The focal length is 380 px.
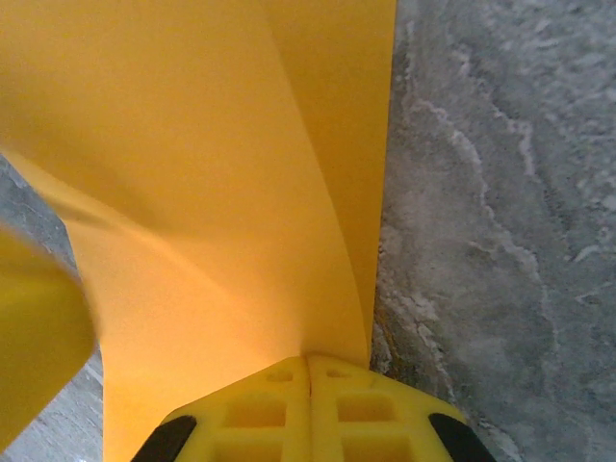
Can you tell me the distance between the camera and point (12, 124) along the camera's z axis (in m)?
0.11

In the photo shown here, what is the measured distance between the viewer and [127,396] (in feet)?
0.46

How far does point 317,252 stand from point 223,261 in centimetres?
2.6

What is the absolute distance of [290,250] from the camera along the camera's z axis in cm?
8.1

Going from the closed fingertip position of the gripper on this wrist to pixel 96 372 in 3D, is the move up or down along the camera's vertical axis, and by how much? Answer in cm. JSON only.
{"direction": "down", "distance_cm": 2.0}

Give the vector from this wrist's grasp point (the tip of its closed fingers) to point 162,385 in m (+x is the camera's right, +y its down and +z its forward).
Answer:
(-0.051, 0.017, 0.033)

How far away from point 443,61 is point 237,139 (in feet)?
0.13

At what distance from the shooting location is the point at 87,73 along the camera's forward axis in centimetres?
8.8

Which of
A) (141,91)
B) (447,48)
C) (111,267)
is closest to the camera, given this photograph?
(447,48)

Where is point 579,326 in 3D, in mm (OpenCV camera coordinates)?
(45, 16, 62)

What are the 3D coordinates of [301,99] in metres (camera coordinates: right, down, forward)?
(-0.001, -0.024, 0.068)

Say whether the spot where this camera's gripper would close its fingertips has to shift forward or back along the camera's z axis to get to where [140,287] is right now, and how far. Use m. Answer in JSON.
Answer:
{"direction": "forward", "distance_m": 0.018}

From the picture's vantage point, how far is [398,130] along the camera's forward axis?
0.06m

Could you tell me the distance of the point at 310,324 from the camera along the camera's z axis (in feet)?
0.28

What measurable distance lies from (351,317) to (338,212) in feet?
0.08

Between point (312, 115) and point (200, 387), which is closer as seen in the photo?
point (312, 115)

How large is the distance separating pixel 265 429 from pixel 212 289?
0.148 ft

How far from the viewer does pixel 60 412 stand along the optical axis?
17.8cm

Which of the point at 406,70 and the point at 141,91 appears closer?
the point at 406,70

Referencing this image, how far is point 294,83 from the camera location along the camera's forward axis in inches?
2.64

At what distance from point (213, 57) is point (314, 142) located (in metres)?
0.03

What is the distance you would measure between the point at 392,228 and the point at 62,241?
0.359 ft

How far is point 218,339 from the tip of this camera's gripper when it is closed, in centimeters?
2.8

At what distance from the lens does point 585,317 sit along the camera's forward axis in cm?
6.1

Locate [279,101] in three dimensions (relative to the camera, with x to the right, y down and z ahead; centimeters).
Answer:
(-0.5, -2.4, 6.9)

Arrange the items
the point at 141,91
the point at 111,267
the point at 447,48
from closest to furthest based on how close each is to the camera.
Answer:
1. the point at 447,48
2. the point at 141,91
3. the point at 111,267

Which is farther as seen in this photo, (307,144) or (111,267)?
(111,267)
